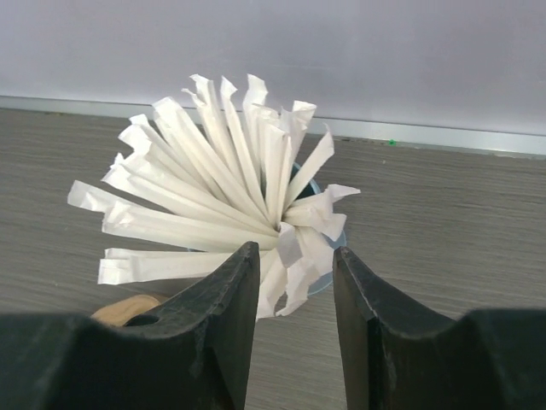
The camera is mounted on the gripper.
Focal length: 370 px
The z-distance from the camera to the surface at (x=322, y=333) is 37.9cm.
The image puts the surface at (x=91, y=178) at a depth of 51.1cm.
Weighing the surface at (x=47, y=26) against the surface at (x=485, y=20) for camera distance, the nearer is the surface at (x=485, y=20).
